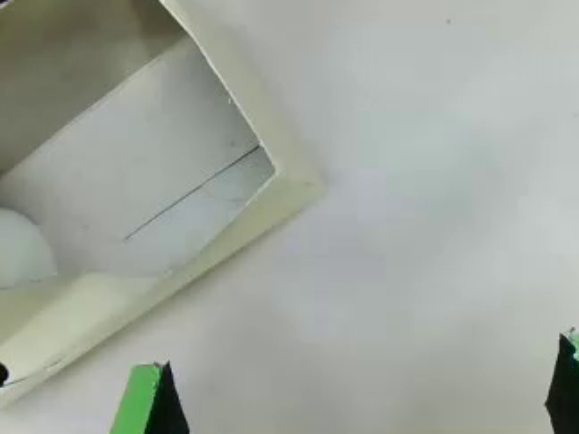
distance from camera to the spot at pixel (458, 275)? I need it in cm.
Answer:
Around 22.7 cm.
Please tell me the depth of the spot at pixel (47, 400) as seen from the camera. I need it in cm.
Answer:
25.7 cm from the camera.
Distance from the spot at pixel (458, 275) to the spot at pixel (490, 415)? I need it in cm.
Answer:
Just about 5.3 cm.
Distance of the spot at pixel (131, 200) from the lens? I need it in cm.
Answer:
Roughly 25.2 cm.
Please estimate how far the spot at pixel (47, 400) lies from the spot at pixel (356, 406). I need it in cm.
Answer:
I get 13.1 cm.
Relative to the camera, is the spot at pixel (104, 0) nearer than the spot at pixel (356, 406)? Yes or no?
Answer:
yes
Depth reading at the spot at pixel (490, 415)? I need it in cm.
Answer:
Approximately 22.3 cm.
